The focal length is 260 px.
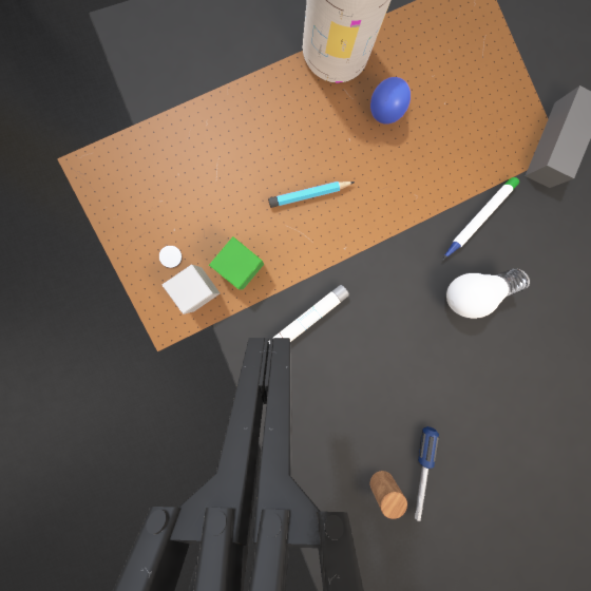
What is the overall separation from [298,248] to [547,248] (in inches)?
11.72

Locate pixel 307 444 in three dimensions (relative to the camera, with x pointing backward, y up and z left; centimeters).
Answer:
(-29.6, -17.0, -1.4)

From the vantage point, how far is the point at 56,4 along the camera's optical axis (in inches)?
35.88

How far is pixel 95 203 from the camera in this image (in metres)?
0.278

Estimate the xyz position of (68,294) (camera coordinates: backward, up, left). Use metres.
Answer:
(-0.928, 0.002, 0.809)

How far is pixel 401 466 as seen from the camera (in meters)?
0.304

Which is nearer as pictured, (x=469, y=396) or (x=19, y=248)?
(x=469, y=396)

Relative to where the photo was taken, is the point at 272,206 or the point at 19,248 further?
the point at 19,248

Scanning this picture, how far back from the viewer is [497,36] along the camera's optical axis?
30.3cm

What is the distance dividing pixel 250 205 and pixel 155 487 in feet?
3.750

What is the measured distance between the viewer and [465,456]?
30.9cm

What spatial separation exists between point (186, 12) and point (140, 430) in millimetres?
1131

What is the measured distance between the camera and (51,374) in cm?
92.9

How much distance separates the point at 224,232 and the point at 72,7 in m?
1.331

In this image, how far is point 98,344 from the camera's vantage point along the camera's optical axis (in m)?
0.937

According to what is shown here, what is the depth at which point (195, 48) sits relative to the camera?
0.282 m

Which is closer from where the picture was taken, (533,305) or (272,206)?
(272,206)
